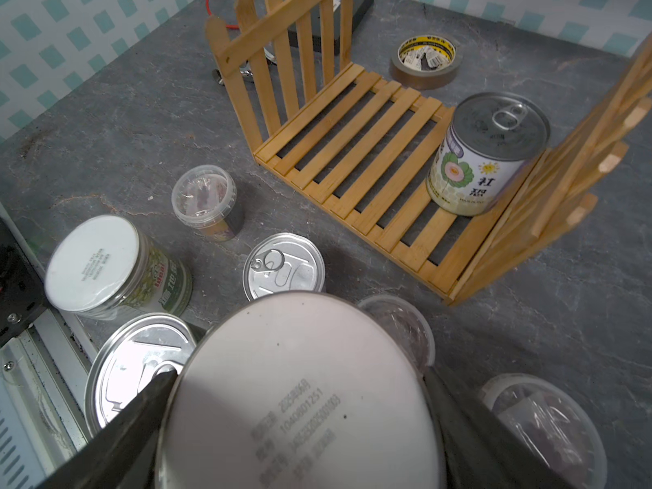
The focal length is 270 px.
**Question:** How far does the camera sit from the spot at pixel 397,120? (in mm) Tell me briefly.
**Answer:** Around 375 millimetres.

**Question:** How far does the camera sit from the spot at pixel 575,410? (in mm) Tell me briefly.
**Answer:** Around 201 millimetres.

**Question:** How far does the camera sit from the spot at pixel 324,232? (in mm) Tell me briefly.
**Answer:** Around 332 millimetres.

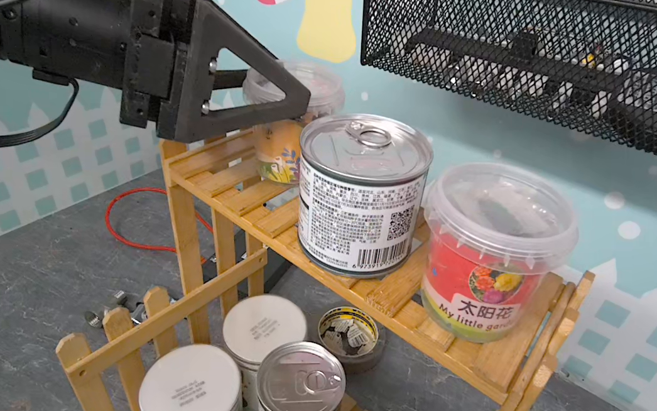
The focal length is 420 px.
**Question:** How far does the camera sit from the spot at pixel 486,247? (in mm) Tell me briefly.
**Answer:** Around 181 millimetres.

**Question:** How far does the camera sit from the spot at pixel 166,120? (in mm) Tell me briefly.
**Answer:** Around 233 millimetres.

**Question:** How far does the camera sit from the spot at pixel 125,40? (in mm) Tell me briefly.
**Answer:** Around 236 millimetres.

